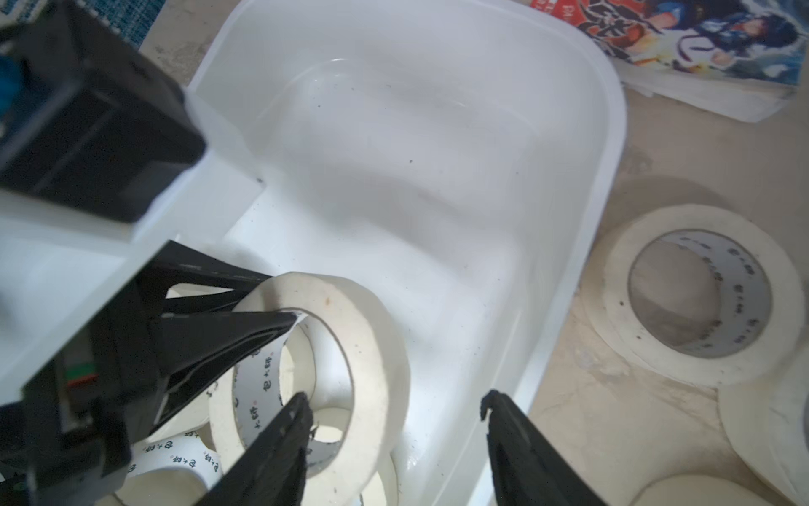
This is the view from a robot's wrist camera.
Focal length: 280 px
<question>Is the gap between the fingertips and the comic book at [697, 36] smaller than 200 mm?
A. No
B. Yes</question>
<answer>A. No</answer>
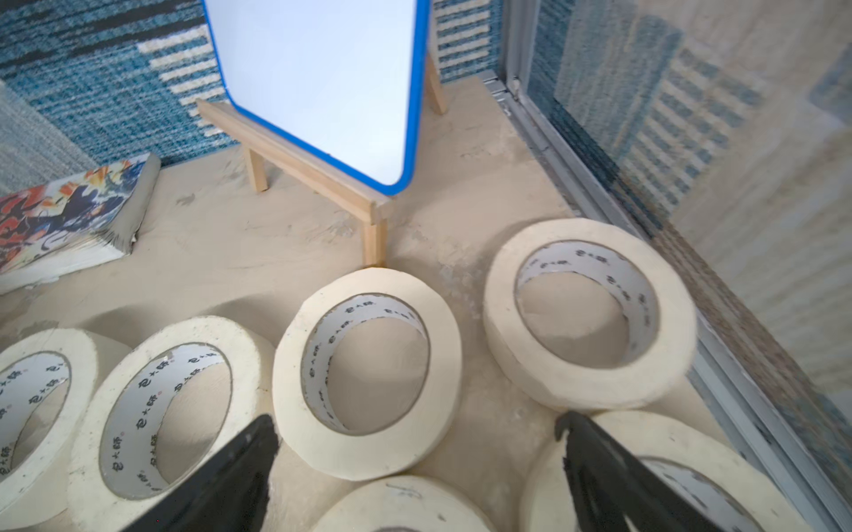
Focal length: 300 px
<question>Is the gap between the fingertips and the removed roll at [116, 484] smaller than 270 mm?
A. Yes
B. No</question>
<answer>A. Yes</answer>
